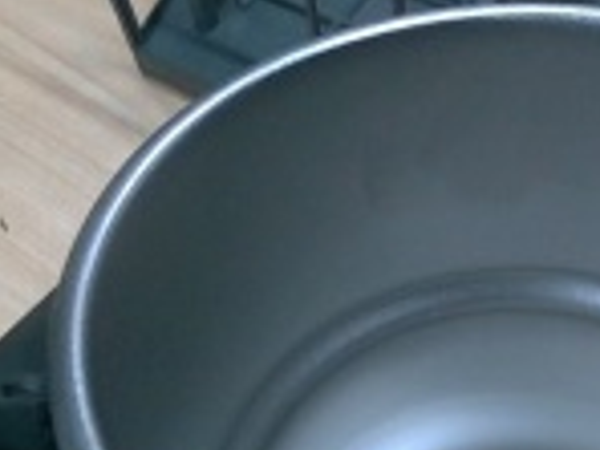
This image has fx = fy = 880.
Point x=46, y=200 lies at roughly 288 millimetres from the camera.
Measured point to point, point x=42, y=38 and point x=26, y=127 are 40 millimetres apart.
Point x=42, y=38 has a depth from the camera of 326 millimetres.
